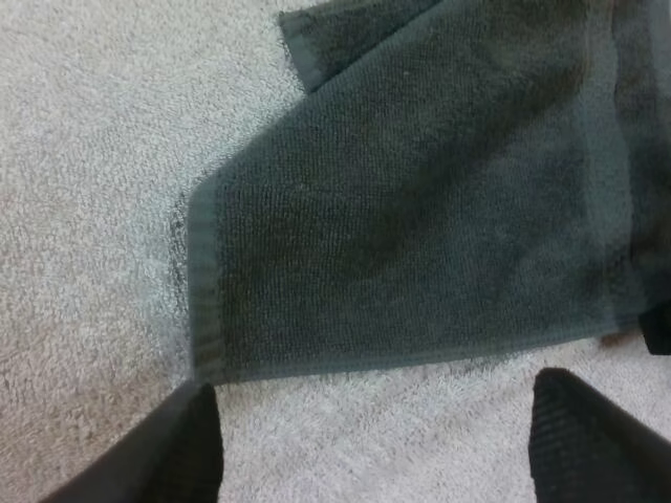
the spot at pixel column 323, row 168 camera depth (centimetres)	29
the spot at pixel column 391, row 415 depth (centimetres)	30
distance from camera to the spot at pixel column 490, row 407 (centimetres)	31
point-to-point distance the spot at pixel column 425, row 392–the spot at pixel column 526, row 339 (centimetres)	6
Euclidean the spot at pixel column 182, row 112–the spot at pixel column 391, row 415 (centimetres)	17
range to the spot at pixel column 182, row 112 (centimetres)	29
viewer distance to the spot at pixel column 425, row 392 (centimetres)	30
